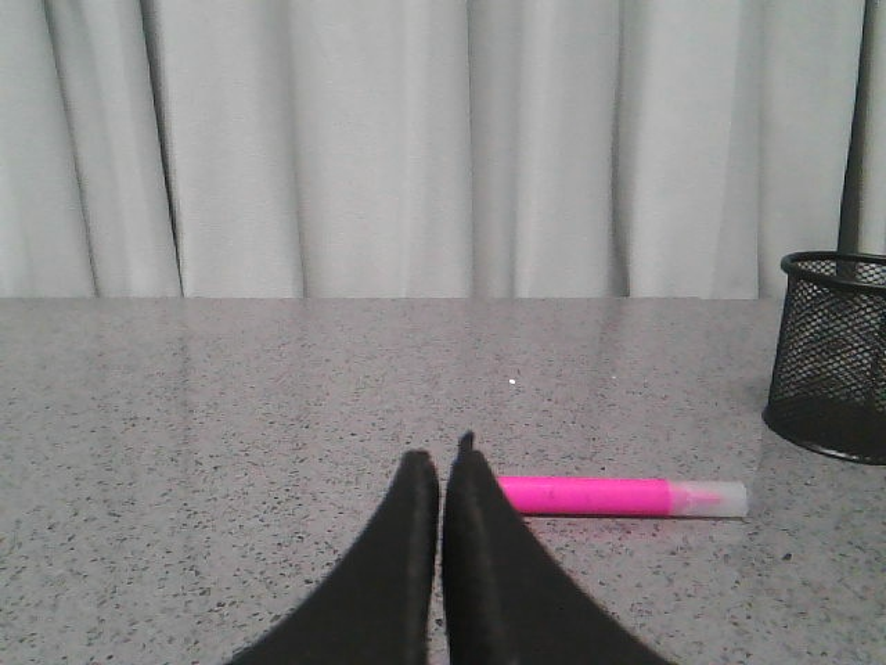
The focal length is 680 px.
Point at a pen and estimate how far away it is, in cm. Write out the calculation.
Position in the image: (536, 495)
Edge pixels: (622, 514), (623, 478)
Size in pixels = √((623 - 622)² + (514 - 478)²) = 36 px
True size ≈ 1.5 cm
Distance = focal length · true size / size in pixels = 680 · 1.5 / 36 = 28.3 cm
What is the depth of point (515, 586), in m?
0.074
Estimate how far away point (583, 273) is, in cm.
65.5
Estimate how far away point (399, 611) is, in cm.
6.8
